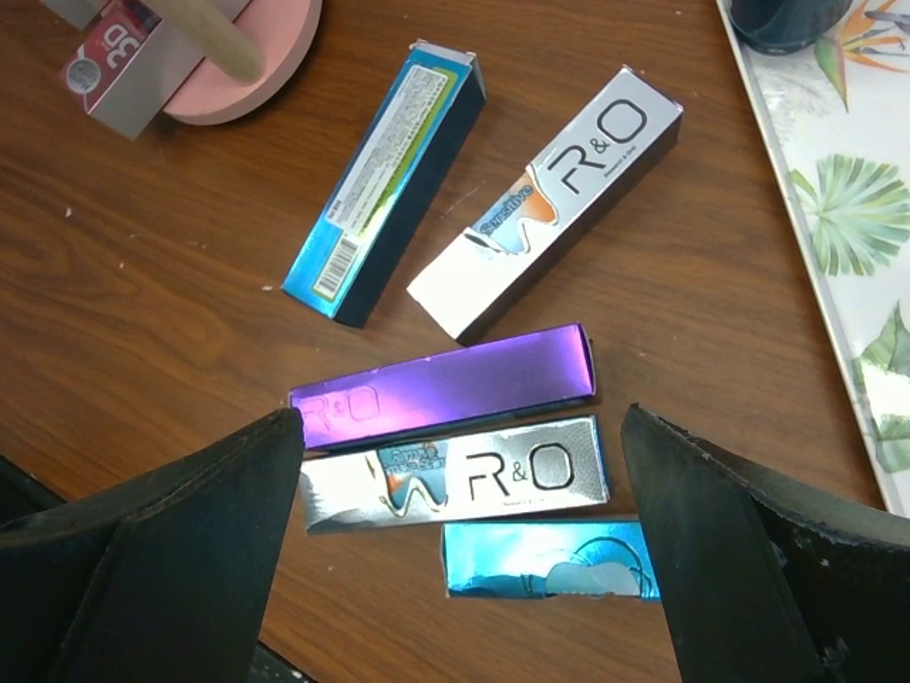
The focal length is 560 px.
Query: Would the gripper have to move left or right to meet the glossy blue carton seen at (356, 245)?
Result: left
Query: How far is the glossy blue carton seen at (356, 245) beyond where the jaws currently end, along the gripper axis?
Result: 202 mm
